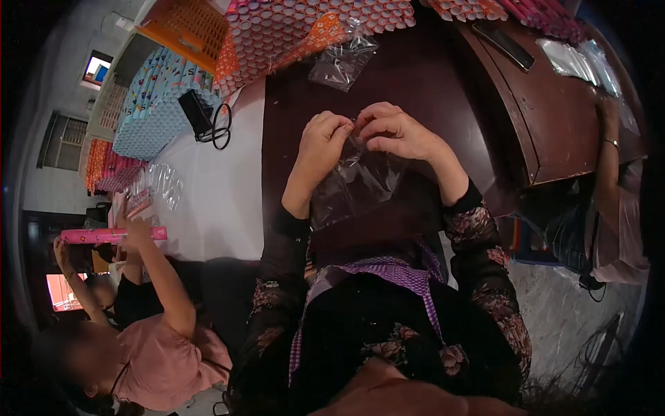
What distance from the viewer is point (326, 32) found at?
1.311 ft

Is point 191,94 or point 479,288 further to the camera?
point 191,94

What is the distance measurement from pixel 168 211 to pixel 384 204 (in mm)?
814

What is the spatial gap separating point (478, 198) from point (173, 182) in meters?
0.948

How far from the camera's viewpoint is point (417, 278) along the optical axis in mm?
310

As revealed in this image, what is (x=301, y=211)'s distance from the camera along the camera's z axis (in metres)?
0.323

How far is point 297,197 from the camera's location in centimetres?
30.7

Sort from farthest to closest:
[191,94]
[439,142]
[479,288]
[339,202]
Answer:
[191,94] → [339,202] → [439,142] → [479,288]

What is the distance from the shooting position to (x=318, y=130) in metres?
0.285

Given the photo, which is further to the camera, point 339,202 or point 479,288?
point 339,202

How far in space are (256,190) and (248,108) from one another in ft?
0.895

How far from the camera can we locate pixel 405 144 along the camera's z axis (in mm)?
284

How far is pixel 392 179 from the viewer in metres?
0.401

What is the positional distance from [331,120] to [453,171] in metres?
0.198

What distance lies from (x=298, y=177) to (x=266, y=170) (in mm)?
260

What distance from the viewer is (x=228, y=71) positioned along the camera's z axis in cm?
49.3

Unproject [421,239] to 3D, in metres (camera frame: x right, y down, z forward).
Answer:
(0.248, 0.084, 0.550)

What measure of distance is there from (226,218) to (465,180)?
577 mm

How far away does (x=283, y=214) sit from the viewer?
0.364 meters

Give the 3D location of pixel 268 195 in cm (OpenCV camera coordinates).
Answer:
(-15.9, -3.3, 51.6)

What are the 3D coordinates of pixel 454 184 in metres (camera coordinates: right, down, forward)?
(0.187, -0.038, 0.286)

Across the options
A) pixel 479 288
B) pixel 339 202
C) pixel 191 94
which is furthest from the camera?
pixel 191 94
